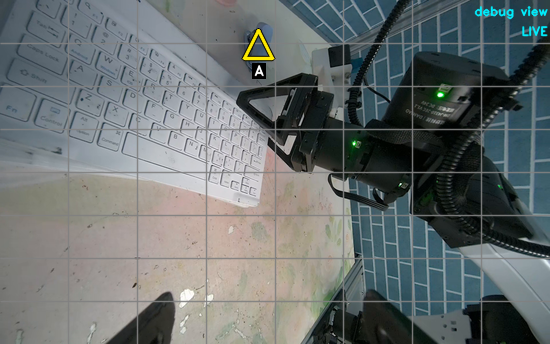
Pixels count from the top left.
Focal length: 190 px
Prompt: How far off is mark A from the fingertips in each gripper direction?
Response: Left: 1.7 cm, up: 13.4 cm and forward: 30.6 cm.

